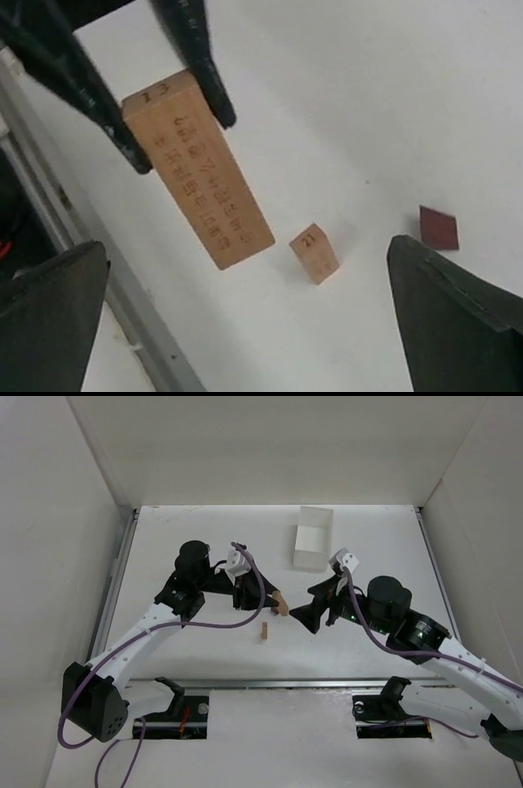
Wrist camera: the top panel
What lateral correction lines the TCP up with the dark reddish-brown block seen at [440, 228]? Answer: right 14.4 cm
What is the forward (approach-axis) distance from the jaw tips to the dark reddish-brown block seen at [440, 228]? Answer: 16.0 cm
